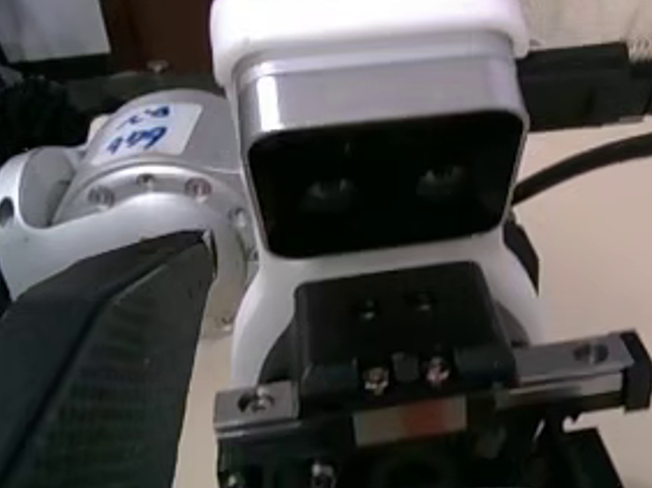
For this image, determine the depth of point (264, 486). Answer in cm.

15.2

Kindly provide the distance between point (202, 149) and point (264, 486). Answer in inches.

4.5

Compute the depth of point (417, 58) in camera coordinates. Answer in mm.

130

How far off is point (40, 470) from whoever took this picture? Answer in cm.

6.7

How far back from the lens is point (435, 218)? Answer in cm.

15.3

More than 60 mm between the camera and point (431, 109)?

yes

